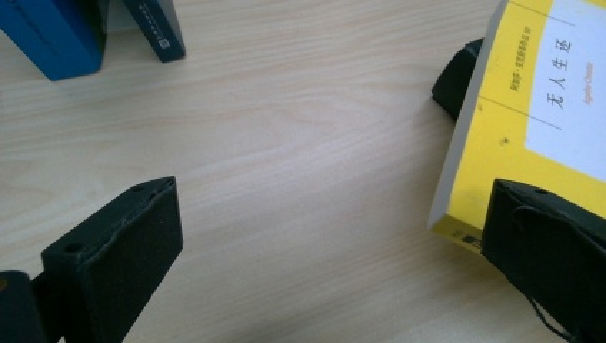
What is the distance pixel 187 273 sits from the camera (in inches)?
5.31

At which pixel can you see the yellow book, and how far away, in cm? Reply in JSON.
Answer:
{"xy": [522, 122], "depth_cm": 12.1}

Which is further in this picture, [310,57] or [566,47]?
[310,57]

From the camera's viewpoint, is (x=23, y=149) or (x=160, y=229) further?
(x=23, y=149)

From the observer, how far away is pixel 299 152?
17.0cm

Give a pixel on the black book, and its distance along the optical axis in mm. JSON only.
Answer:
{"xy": [458, 76], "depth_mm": 171}

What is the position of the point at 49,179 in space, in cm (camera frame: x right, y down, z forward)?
(-12.4, 0.4, 15.1)

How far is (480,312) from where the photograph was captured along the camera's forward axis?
0.137 m

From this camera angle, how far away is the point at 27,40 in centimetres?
15.9

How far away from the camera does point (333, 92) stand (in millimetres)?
194

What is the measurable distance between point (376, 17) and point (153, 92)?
169 millimetres

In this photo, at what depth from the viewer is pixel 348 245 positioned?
147 mm

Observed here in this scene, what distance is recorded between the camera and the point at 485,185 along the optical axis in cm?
10.2

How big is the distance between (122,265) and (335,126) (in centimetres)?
13.7

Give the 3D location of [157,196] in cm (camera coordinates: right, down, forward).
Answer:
(-3.7, 0.6, 7.9)

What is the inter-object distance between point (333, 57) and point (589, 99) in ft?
0.444

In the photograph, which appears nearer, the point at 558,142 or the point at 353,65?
the point at 558,142

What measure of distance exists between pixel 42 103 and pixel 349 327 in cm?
20.0

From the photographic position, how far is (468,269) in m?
0.146
